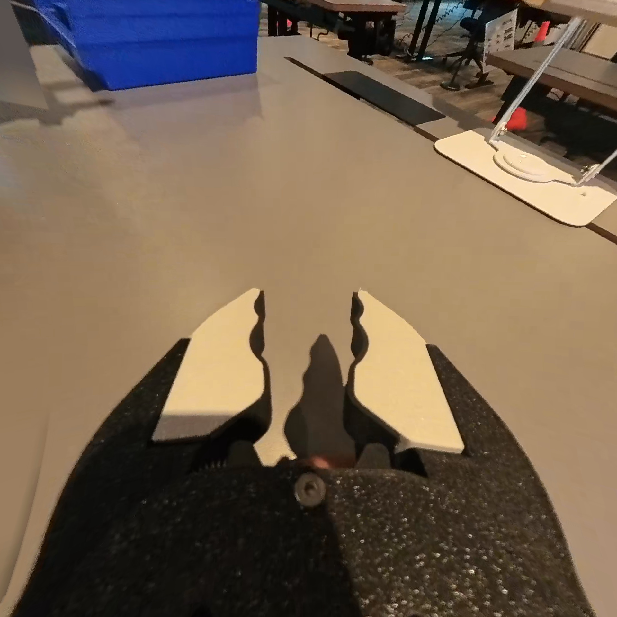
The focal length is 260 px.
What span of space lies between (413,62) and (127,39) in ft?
16.225

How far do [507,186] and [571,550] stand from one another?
0.377 metres

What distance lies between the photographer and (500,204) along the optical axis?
32.5 cm

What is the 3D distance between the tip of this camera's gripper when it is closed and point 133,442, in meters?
0.101

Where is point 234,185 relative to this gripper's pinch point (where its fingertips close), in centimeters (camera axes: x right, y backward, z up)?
(-8.3, -14.9, 12.8)

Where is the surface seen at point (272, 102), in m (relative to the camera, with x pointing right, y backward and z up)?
(-0.060, -0.431, 0.343)

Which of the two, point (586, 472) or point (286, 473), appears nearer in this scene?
point (286, 473)

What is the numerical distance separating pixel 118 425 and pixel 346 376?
0.139 meters

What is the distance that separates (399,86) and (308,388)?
66.8 cm

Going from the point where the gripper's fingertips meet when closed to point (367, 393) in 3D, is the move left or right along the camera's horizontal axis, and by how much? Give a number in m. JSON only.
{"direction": "right", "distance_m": 0.017}

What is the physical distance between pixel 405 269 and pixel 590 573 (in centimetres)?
21.3

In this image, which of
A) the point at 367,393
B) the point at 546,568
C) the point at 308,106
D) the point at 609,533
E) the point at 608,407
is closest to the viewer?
the point at 546,568

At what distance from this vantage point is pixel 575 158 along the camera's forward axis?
5.384 ft

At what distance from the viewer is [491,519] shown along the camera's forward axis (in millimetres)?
48

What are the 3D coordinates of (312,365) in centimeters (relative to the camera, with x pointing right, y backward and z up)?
(0.3, -18.2, -4.0)

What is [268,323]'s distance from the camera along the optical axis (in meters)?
0.197

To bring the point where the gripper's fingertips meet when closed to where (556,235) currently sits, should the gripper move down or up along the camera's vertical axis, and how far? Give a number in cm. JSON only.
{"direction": "up", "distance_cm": 7.4}

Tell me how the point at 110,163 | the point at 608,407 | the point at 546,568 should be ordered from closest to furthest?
the point at 546,568 < the point at 608,407 < the point at 110,163

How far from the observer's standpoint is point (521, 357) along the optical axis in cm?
20.2

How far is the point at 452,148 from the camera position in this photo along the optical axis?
0.393 meters

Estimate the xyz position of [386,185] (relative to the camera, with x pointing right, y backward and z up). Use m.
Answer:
(0.098, -0.323, 0.153)

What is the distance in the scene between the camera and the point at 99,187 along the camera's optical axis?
26.6cm

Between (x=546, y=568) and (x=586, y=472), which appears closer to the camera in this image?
(x=546, y=568)

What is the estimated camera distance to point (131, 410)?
6.6 centimetres

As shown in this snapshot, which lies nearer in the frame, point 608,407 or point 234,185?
point 608,407

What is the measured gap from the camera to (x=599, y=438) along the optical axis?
0.567 ft

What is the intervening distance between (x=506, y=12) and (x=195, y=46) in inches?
175.17
